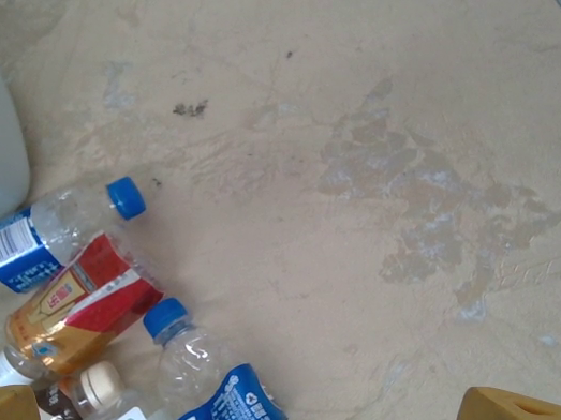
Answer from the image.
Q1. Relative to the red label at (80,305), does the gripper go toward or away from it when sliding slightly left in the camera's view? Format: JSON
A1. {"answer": "toward"}

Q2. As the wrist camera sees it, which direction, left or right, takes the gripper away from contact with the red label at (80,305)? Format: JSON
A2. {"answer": "right"}

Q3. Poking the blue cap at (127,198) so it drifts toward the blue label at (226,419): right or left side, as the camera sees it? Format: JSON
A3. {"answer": "left"}

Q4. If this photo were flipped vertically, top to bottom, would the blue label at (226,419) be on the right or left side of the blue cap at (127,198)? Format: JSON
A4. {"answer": "right"}

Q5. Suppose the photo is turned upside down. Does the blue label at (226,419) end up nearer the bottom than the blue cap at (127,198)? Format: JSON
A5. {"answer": "no"}

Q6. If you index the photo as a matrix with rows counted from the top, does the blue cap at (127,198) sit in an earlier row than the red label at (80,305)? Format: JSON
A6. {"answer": "yes"}

